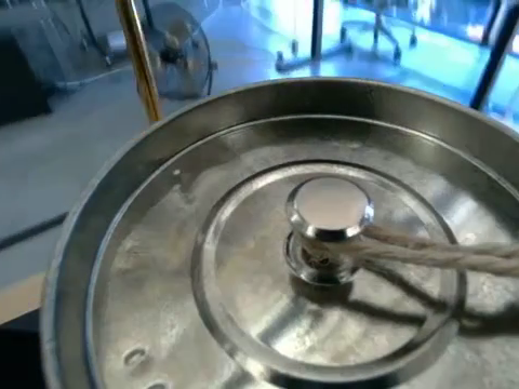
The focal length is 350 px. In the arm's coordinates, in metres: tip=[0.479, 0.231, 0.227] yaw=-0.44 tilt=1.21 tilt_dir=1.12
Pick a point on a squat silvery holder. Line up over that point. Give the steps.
Squat silvery holder: at (315, 235)
Going straight down, the gripper lands at: (305, 258)
Gap right in the image ≈ 0.000 m
Gap up in the image ≈ -0.007 m (measured in the arm's xy plane; from this camera angle, the point appears above the landing spot)
Image right, in the arm's axes = (cos(yaw), sin(yaw)) = (cos(-0.44), sin(-0.44)) = (0.905, -0.426)
Image up, in the arm's axes = (-sin(yaw), cos(yaw)) = (0.426, 0.905)
Move = gap right × image right + gap up × image up = 0.000 × (0.905, -0.426) + (-0.007) × (0.426, 0.905) = (-0.003, -0.006) m
Goal = tip + move = (0.479, 0.231) + (-0.003, -0.006) = (0.476, 0.225) m
Distance to move = √((-0.003)² + (-0.006)²) = 0.007 m
Lined up before the move (within 0.02 m)? 0.007 < 0.02, so yes
